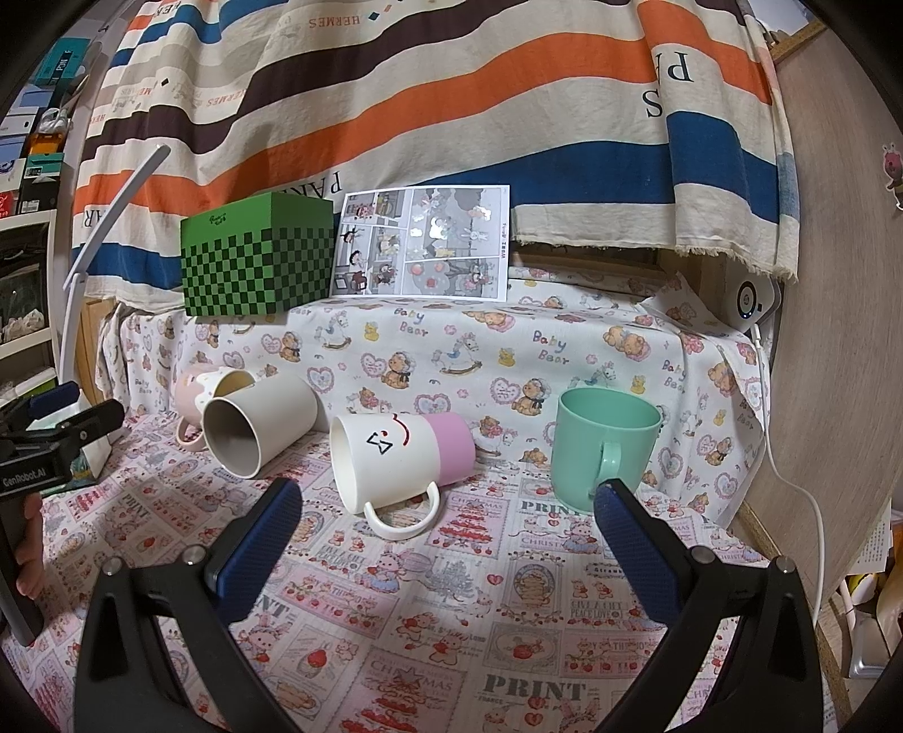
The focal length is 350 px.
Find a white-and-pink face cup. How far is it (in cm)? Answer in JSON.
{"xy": [390, 456], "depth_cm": 24.0}
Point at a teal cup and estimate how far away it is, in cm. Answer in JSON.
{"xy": [606, 431], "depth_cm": 22.4}
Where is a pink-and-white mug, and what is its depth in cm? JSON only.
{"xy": [198, 383], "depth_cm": 32.2}
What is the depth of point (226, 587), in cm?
5.4
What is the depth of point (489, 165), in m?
0.384
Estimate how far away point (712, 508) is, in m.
0.302
